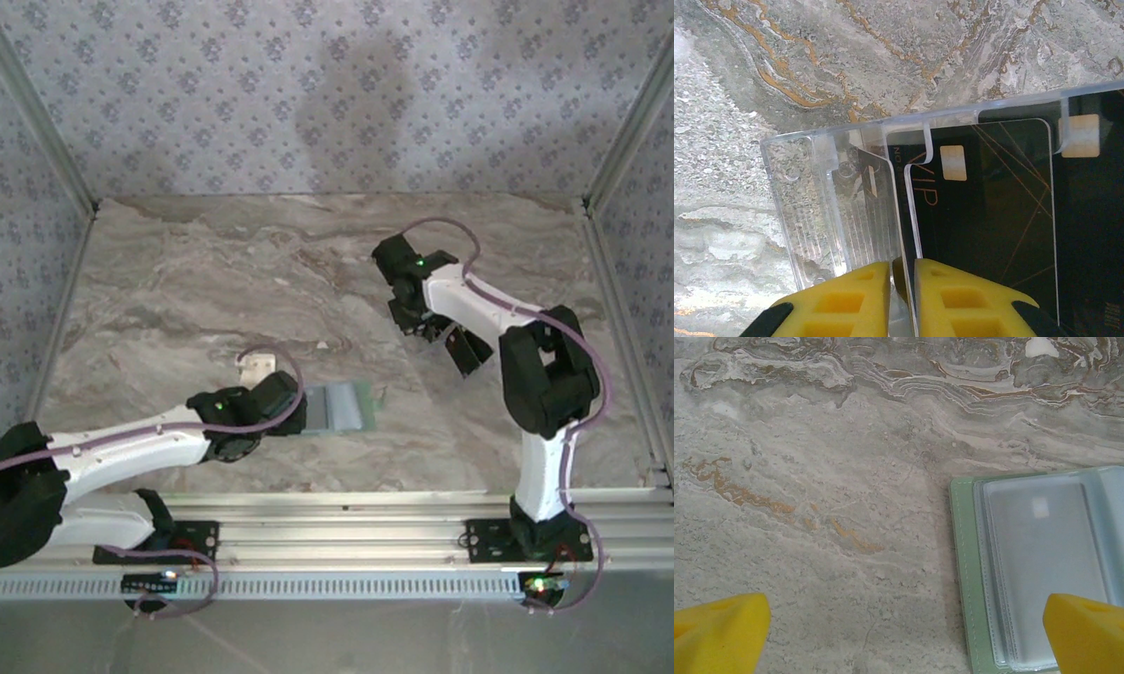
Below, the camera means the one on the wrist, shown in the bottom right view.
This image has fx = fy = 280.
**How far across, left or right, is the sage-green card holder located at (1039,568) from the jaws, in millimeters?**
Right by 68 mm.

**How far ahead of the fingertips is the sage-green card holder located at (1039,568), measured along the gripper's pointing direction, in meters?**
Roughly 0.04 m.

